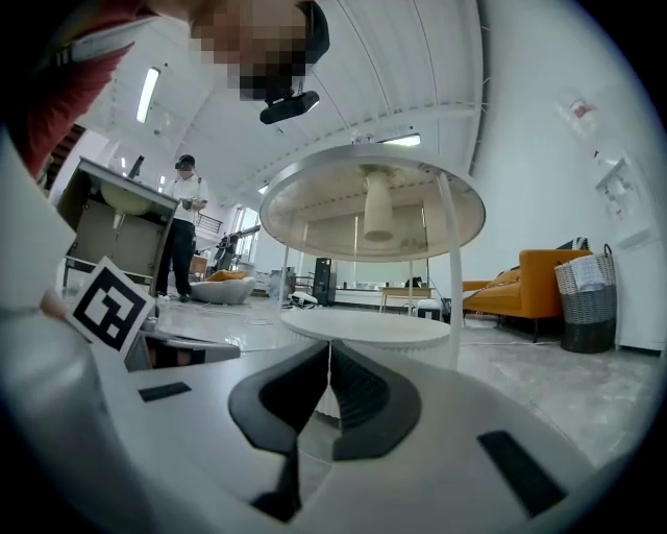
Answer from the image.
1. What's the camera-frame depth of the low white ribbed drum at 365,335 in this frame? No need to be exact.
23 cm, roughly.
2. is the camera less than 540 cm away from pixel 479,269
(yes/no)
yes
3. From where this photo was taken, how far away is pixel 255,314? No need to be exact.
It's about 139 cm away.
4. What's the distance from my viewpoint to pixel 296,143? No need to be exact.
Around 239 cm.
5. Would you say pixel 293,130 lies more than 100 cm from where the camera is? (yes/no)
yes
